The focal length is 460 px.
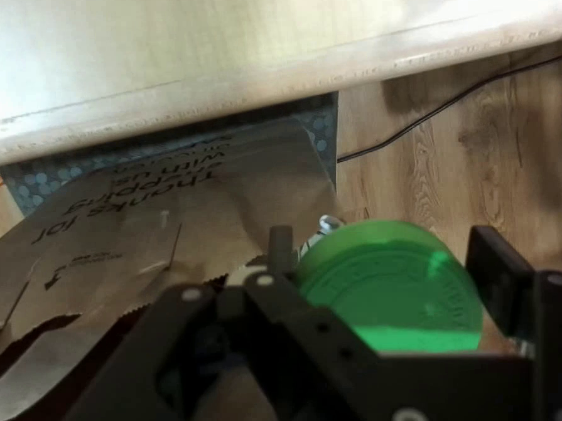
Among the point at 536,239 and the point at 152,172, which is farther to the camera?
the point at 536,239

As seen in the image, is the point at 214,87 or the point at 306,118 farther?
the point at 306,118

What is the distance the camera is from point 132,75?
0.267 m

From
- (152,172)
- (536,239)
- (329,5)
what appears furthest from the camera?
(536,239)

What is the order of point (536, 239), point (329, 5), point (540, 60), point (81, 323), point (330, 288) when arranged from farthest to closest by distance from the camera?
1. point (536, 239)
2. point (540, 60)
3. point (329, 5)
4. point (81, 323)
5. point (330, 288)

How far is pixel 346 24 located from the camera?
26.1cm

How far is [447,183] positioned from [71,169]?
0.875 meters

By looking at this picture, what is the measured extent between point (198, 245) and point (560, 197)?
46.24 inches

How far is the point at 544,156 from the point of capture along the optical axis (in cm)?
111.9

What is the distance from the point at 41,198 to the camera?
0.585 meters

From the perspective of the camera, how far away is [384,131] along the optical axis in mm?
1092

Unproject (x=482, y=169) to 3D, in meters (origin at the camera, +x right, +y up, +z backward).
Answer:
(0.501, 0.103, -1.125)

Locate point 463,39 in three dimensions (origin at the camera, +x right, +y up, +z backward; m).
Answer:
(0.108, 0.101, -0.267)

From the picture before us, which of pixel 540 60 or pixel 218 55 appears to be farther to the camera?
pixel 540 60

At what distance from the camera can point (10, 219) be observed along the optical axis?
107.3cm

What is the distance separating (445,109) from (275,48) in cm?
91.7

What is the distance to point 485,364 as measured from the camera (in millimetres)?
93

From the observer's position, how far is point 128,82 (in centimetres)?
26.8

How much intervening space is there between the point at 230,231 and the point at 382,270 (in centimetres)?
13.2

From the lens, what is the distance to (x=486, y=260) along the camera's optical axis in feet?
0.482

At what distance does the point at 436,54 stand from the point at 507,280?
7.14 inches

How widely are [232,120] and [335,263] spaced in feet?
1.508

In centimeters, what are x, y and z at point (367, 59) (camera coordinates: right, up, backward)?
(5.1, 8.9, -26.9)
